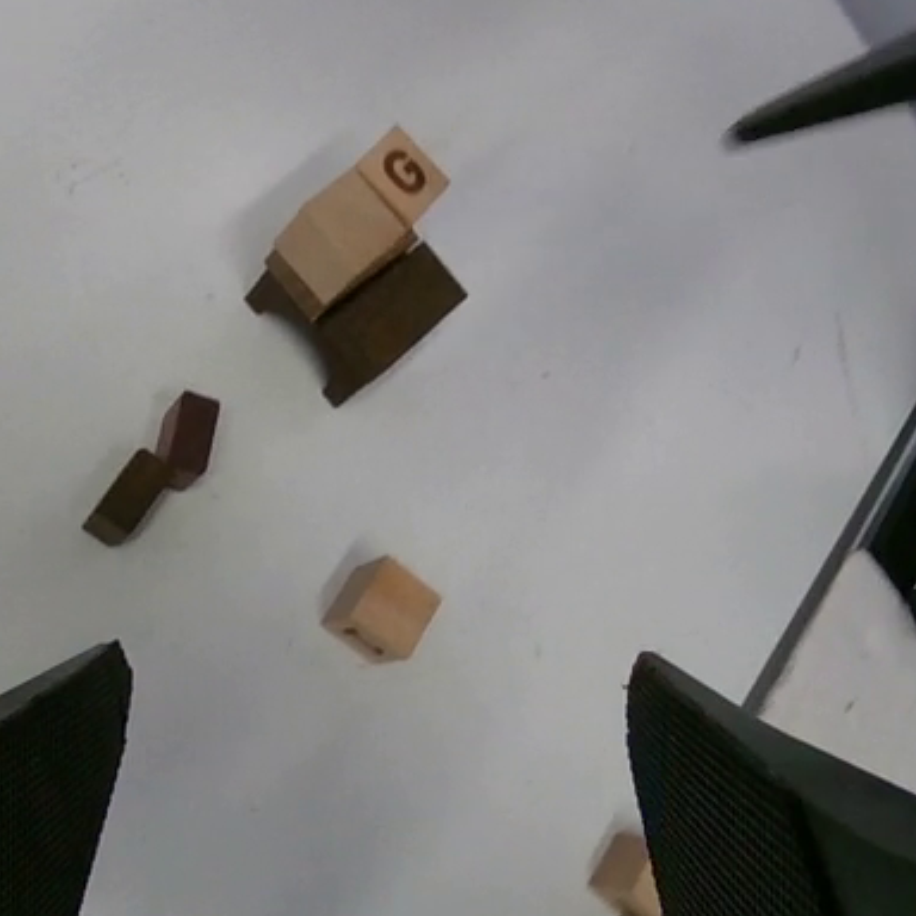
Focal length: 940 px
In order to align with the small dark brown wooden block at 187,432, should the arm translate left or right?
left
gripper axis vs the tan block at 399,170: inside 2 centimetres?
No
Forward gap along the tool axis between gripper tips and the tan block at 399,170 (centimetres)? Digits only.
25.2
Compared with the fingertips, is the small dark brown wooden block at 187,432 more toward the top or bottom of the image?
Top
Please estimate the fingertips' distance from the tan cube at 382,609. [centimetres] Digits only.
21.1
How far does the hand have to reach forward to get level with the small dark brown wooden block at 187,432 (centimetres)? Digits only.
16.6
